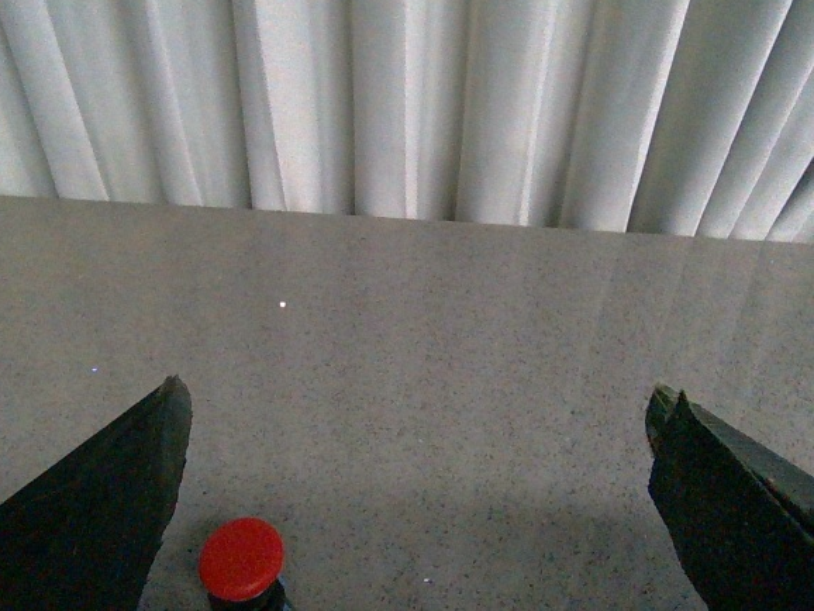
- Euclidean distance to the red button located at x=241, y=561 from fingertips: 0.193 meters.
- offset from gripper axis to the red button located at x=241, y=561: 0.063 meters left, then 0.165 meters down.
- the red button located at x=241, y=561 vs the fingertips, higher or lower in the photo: Lower.
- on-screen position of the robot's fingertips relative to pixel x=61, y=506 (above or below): Above.
